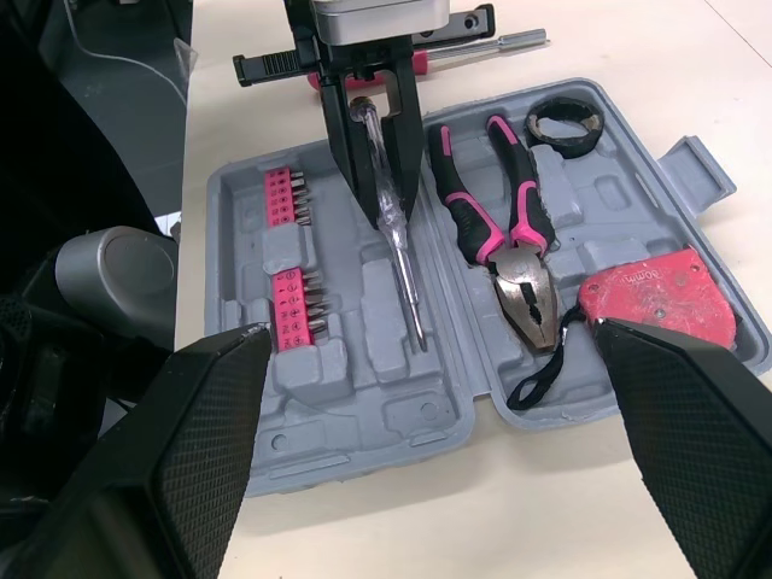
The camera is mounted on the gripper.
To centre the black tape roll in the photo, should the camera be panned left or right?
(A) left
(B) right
B
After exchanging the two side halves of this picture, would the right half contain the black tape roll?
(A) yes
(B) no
B
